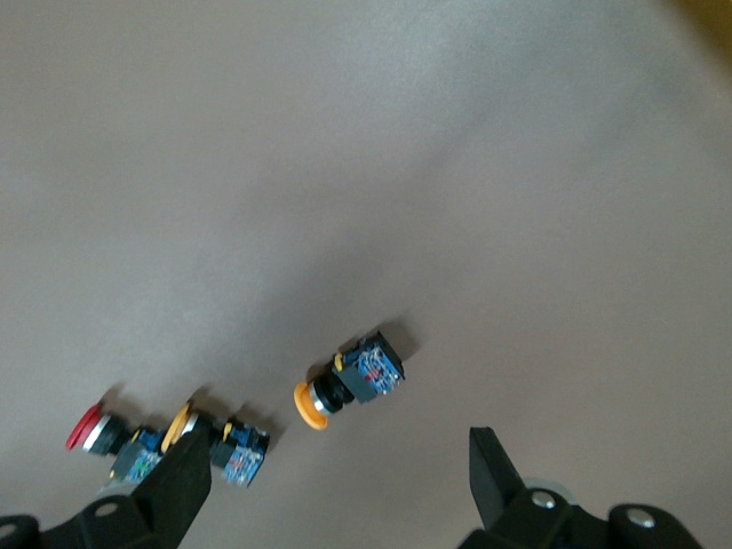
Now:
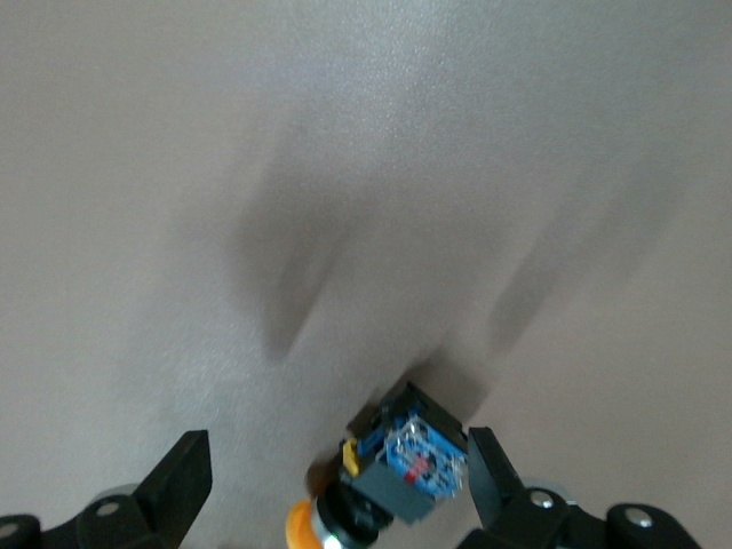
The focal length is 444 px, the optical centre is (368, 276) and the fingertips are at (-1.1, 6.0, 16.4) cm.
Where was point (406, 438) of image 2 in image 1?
[371, 357]
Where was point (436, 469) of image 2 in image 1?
[382, 377]
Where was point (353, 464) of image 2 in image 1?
[340, 365]
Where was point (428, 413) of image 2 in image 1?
[385, 348]
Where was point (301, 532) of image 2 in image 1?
[303, 395]
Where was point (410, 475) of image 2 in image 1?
[368, 376]
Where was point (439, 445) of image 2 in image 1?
[387, 365]
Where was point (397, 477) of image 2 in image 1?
[361, 376]
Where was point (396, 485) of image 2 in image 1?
[360, 380]
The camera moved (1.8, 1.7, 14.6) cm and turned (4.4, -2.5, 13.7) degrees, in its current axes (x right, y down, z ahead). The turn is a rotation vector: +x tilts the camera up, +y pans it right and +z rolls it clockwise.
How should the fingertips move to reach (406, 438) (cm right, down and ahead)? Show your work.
Match in image 1: (371, 357)
Lens distortion: small
Without the rotation = (371, 357) rotated by (-4.4, 2.5, -13.7) degrees = (414, 387)
Parallax in y = 387 - 438 = -51 px
Pixels from centre = 387 - 276 = 111 px
Depth = (focal length * move down - pixels from centre * move ahead) / parallax = (444 * 1.7 - 111 * 14.6) / (-51) = (754.8 - 1620.6) / (-51) = -865.8 / (-51) = 17.0 cm
Right of the camera = (x - centre x) * depth / focal length = (406 - 368) * 17.0 / 444 = 1.5 cm
Down from the camera = (y - centre y) * depth / focal length = (438 - 276) * 17.0 / 444 = 6.2 cm
Offset = (right, down, depth) - fingertips = (1.5, 6.2, 17.0) - (-1.1, 6.0, 16.4) = (2.6, 0.2, 0.6) cm
If I closed now, would that point be between the fingertips? maybe
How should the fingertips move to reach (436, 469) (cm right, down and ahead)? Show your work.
Match in image 1: (382, 377)
Lens distortion: small
Without the rotation = (382, 377) rotated by (-4.4, 2.5, -13.7) degrees = (430, 405)
Parallax in y = 405 - 469 = -64 px
Pixels from centre = 405 - 276 = 129 px
Depth = (focal length * move down - pixels from centre * move ahead) / parallax = (444 * 1.7 - 129 * 14.6) / (-64) = (754.8 - 1883.4) / (-64) = -1128.6 / (-64) = 17.6 cm
Right of the camera = (x - centre x) * depth / focal length = (436 - 368) * 17.6 / 444 = 2.7 cm
Down from the camera = (y - centre y) * depth / focal length = (469 - 276) * 17.6 / 444 = 7.7 cm
Offset = (right, down, depth) - fingertips = (2.7, 7.7, 17.6) - (-1.1, 6.0, 16.4) = (3.8, 1.7, 1.2) cm
If I closed now, would that point be between the fingertips? no
